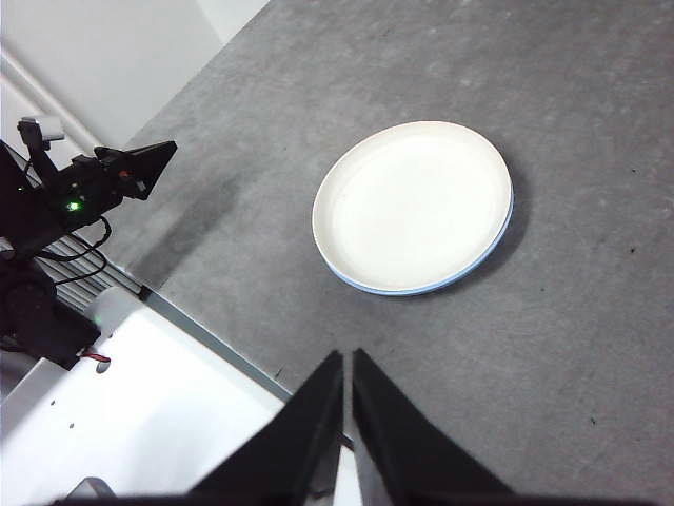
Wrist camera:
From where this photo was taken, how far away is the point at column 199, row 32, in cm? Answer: about 150.9 cm
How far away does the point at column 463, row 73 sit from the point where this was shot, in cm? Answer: about 59.4 cm
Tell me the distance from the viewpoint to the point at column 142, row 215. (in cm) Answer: about 67.8 cm
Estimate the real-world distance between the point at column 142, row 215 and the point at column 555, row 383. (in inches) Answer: about 22.4 in
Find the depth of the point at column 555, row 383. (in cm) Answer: about 35.9 cm
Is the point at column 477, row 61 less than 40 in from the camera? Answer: yes
